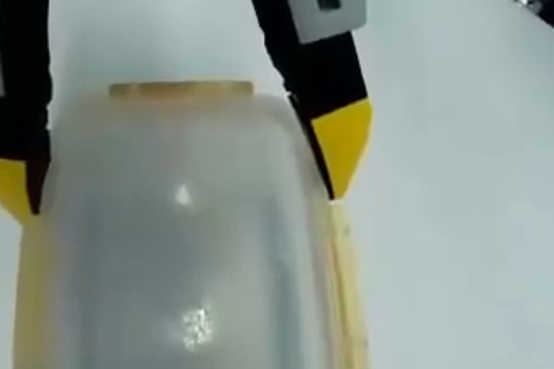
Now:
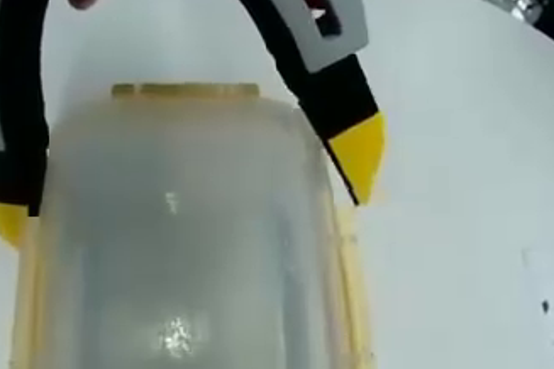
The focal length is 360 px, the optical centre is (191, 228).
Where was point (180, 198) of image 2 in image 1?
hidden
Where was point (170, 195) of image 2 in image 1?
hidden
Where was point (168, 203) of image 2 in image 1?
hidden
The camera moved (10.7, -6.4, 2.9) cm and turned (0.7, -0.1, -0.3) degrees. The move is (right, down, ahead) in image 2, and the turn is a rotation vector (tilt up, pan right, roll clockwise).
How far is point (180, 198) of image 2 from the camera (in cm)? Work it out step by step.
In image 1: hidden, so can't triangulate
Estimated depth ≈ 18.0 cm
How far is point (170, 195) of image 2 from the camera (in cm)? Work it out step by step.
In image 1: hidden, so can't triangulate
Estimated depth ≈ 18.0 cm
